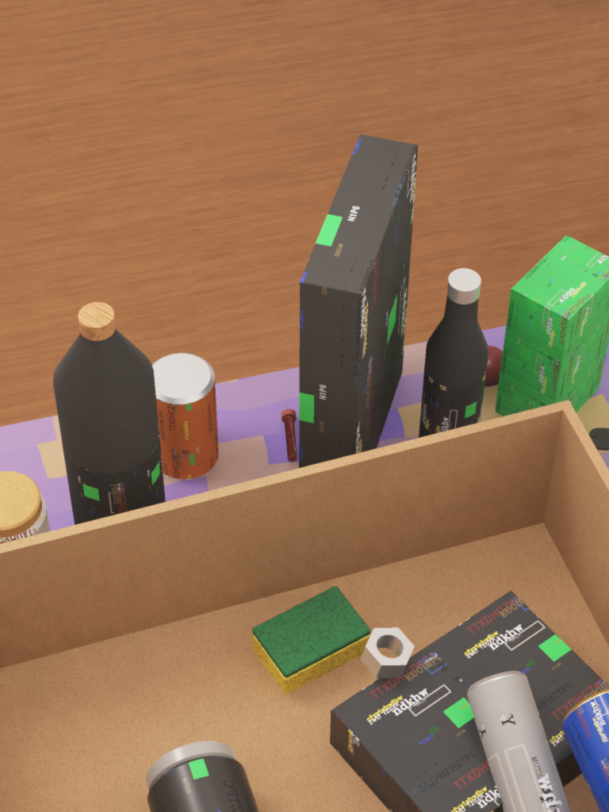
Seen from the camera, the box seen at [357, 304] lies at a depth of 1.50 m.
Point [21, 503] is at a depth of 1.60 m.
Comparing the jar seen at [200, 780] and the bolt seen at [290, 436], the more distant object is the bolt.
